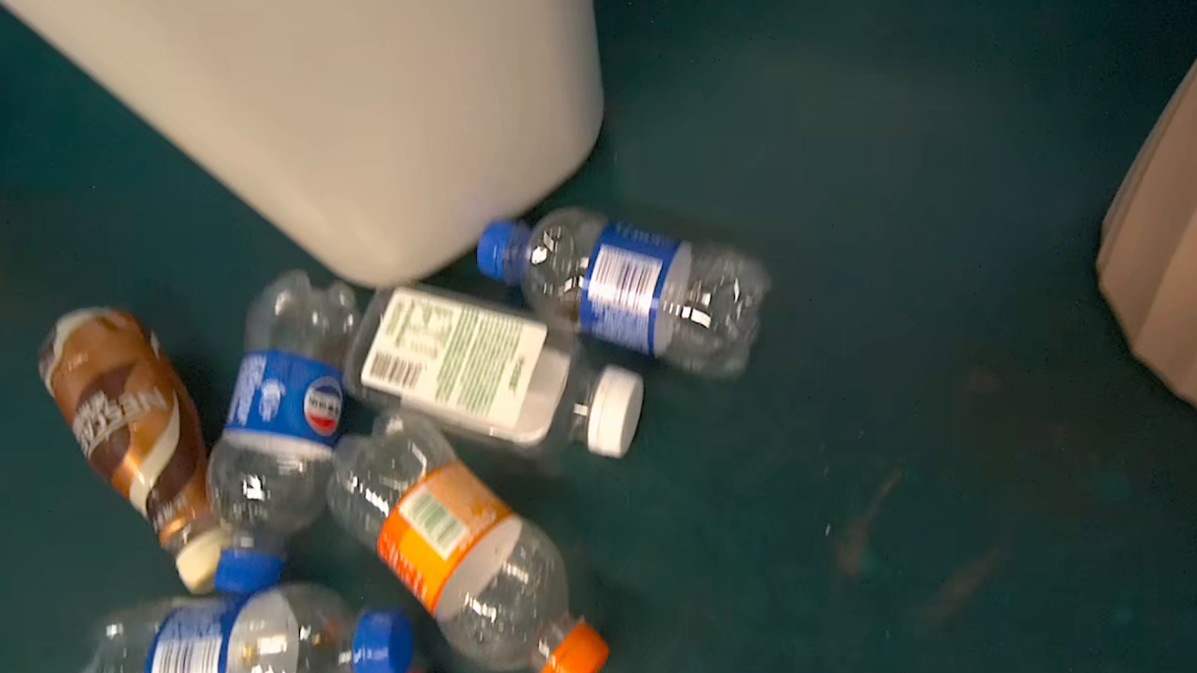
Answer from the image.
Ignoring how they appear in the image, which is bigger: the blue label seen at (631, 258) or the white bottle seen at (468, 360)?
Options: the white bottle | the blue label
the white bottle
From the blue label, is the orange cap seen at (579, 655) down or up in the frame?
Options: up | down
down
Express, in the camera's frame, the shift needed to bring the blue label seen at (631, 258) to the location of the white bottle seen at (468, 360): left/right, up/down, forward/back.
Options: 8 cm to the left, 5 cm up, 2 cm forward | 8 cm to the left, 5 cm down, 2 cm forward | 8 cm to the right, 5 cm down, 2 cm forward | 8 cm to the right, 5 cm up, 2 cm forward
8 cm to the left, 5 cm down, 2 cm forward
